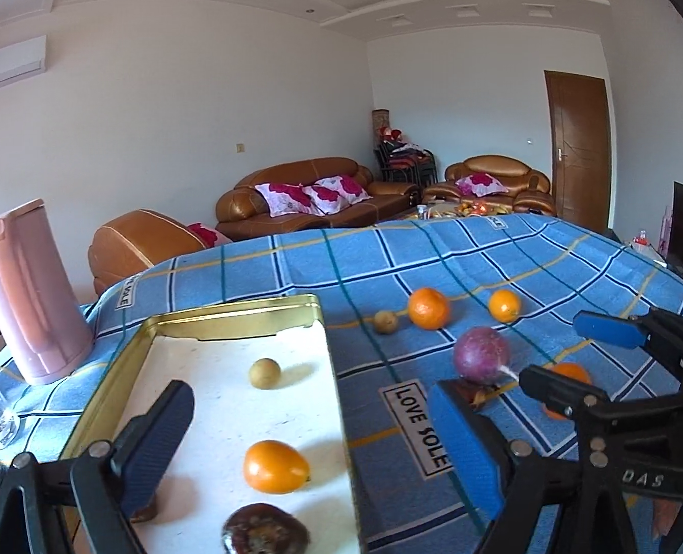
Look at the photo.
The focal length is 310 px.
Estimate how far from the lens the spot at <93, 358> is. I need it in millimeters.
303 millimeters.
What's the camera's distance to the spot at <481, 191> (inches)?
120.4 inches.
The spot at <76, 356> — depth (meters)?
0.287 meters.
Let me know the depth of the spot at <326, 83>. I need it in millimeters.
3388 millimeters.
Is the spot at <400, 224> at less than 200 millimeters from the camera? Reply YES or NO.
NO.
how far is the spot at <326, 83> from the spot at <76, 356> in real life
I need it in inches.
158.6 inches.
